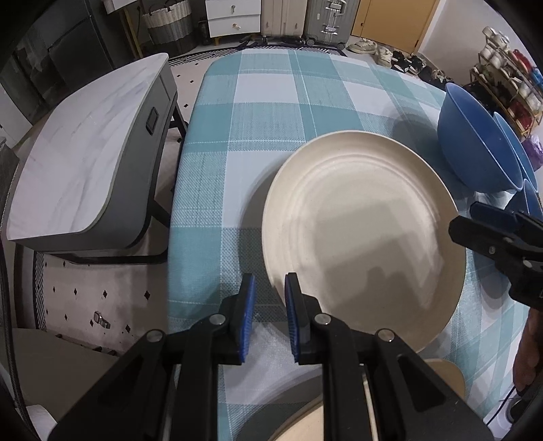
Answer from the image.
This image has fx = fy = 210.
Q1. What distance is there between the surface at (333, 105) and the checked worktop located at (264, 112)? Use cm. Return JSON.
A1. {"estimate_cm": 8.3}

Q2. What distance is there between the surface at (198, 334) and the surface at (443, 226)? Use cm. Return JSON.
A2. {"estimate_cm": 21.6}

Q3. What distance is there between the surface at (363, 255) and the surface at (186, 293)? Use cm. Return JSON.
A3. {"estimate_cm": 13.8}

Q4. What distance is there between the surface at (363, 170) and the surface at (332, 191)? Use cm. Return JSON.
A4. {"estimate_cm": 3.9}

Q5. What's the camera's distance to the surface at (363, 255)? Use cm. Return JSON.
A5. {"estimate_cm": 15.0}

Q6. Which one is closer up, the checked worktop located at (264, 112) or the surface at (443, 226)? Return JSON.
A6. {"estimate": "surface at (443, 226)"}

